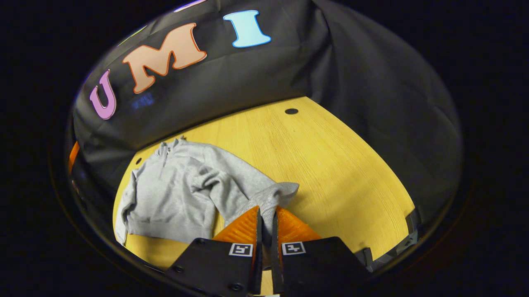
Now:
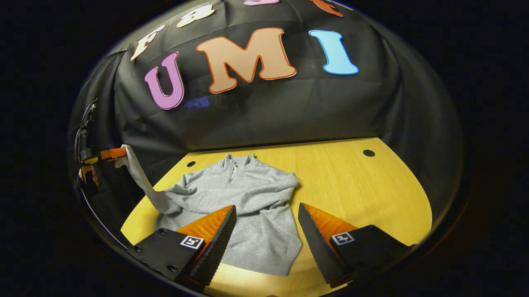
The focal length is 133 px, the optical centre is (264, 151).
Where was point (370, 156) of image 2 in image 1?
[292, 113]
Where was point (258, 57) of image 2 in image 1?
[171, 52]
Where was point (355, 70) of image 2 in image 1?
[267, 39]
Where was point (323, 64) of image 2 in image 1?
[233, 41]
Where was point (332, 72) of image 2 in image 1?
[242, 46]
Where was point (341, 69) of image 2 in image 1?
[251, 41]
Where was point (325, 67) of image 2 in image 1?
[234, 43]
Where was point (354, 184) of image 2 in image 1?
[269, 143]
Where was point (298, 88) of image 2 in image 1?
[209, 67]
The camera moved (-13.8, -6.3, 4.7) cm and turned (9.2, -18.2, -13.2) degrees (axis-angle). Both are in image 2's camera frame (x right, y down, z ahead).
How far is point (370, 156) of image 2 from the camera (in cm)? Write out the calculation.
Same point in image 1: (292, 113)
Lens distortion: too large to triangulate
Depth by eye ≈ 41.6 cm
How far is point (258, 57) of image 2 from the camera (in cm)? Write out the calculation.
Same point in image 1: (171, 52)
Lens distortion: too large to triangulate
Depth by eye ≈ 40.9 cm
